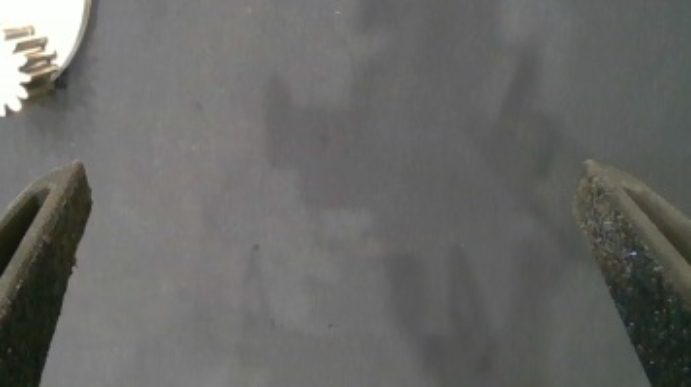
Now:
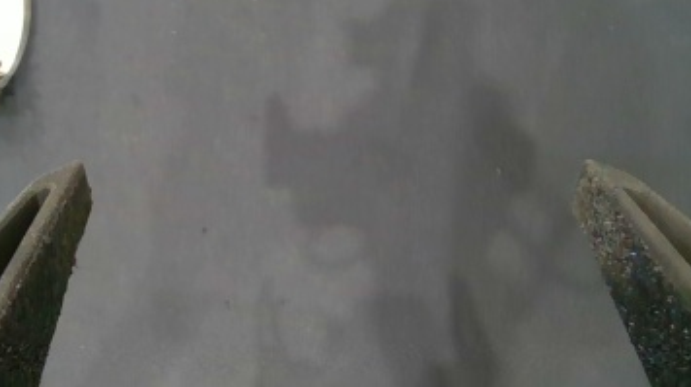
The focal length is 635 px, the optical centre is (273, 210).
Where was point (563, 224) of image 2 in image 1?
hidden
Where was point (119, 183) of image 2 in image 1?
[171, 190]
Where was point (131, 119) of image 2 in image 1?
[190, 126]
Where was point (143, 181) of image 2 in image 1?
[196, 191]
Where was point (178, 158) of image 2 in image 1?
[236, 171]
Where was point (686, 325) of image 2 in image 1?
on the gripper
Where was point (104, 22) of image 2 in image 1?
[171, 21]
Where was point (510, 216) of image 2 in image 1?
[583, 265]
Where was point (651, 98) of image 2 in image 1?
out of view
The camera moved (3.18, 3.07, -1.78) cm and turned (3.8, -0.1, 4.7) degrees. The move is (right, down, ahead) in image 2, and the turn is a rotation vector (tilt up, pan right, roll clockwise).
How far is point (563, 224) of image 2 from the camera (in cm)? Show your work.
Match in image 1: hidden, so can't triangulate
Estimated depth ≈ 31.1 cm
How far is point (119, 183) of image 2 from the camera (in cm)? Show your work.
Match in image 1: (171, 190)
Lens distortion: small
Without the rotation = (171, 190) rotated by (-3.8, 0.1, -4.7) degrees = (173, 240)
Shift in y = 240 - 183 = 57 px
Pixels from centre = 240 - 210 = 30 px
Depth = (focal length × move down - pixels from centre × move ahead) / shift = (635 × 3.07 - 30 × (-1.78)) / 57 = (1949.45 - (-53.4)) / 57 = 2002.85 / 57 = 35.1 cm
